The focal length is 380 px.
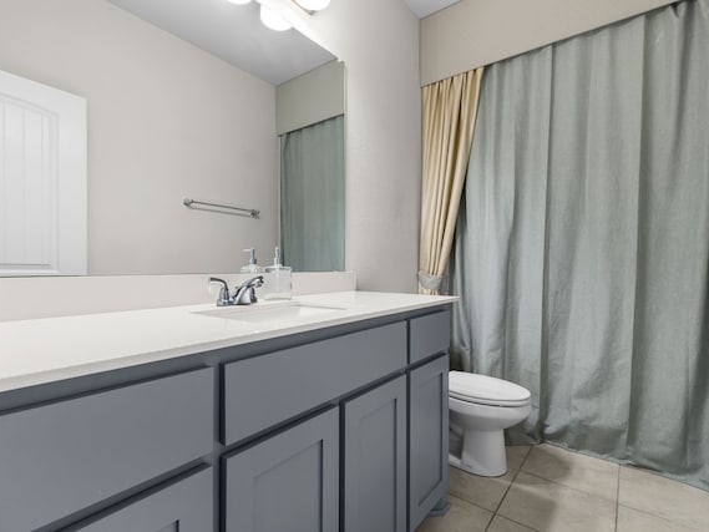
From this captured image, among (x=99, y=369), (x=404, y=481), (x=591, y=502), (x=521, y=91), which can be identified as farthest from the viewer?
(x=521, y=91)

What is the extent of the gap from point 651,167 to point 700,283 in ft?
1.81

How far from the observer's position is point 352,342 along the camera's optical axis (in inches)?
39.9

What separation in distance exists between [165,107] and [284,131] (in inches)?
18.9

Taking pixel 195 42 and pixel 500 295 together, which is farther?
pixel 500 295

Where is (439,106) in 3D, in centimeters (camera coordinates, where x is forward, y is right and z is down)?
(235, 52, -99)

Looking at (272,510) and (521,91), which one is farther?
(521,91)

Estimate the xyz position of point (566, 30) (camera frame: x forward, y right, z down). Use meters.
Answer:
(1.89, 1.05, -1.17)

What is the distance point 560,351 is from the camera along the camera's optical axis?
196 cm

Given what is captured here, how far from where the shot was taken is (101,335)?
711 mm

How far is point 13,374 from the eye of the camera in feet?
1.51

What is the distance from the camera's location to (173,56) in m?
1.19

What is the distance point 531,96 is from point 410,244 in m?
1.02

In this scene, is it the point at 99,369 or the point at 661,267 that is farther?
the point at 661,267

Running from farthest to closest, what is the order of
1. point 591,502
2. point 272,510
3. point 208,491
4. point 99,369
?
point 591,502, point 272,510, point 208,491, point 99,369

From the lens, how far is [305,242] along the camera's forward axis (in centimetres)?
163

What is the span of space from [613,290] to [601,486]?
2.89ft

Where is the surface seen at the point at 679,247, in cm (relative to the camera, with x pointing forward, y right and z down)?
(169, 143, -8)

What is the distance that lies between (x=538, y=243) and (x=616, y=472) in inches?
44.7

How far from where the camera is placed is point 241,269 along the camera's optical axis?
54.6 inches

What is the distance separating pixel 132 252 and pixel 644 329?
2.14m

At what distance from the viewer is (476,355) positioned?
7.14 feet

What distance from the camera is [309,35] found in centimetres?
166
